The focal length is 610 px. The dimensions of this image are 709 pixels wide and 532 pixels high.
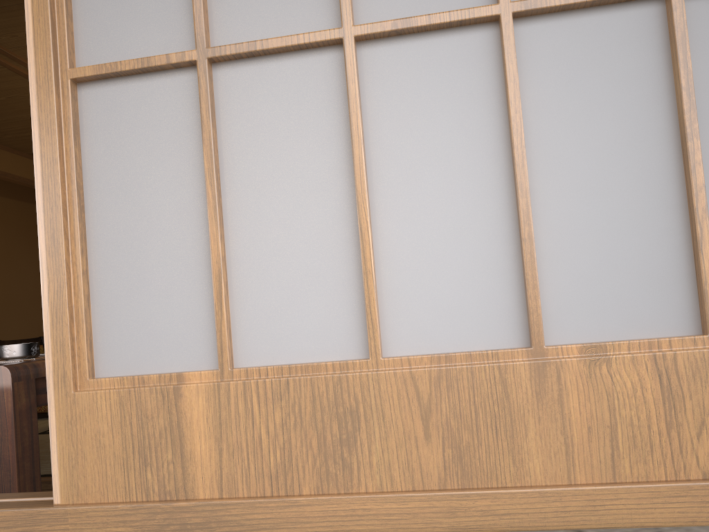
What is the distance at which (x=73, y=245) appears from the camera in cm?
56

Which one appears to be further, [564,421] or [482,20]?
[482,20]

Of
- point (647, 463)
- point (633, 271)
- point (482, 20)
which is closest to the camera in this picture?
point (647, 463)

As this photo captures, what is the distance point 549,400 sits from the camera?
1.59 ft

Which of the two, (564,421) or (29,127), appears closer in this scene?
(564,421)

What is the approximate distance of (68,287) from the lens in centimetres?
55

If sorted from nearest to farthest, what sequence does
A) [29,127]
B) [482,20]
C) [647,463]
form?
1. [647,463]
2. [482,20]
3. [29,127]

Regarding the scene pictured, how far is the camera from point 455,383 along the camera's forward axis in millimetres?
496

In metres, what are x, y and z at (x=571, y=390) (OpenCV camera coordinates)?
(0.17, 0.09, 0.48)

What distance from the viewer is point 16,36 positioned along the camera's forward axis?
399cm

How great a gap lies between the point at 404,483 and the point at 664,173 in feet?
10.9

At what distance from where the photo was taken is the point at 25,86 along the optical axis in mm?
4810

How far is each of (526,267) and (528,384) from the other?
0.09 meters

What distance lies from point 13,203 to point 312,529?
822 cm

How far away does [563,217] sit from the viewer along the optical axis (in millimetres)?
3441

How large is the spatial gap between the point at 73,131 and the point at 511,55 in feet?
1.30

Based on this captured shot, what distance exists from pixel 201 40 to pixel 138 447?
0.36 m

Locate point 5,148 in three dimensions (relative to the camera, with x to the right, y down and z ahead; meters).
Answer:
(-3.56, -1.32, 6.25)

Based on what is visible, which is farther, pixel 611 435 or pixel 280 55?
pixel 280 55

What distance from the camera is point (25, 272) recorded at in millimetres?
7625

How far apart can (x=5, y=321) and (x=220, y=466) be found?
7.77 metres

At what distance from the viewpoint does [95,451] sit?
540mm

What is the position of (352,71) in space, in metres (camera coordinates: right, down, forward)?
(0.00, -0.18, 0.53)
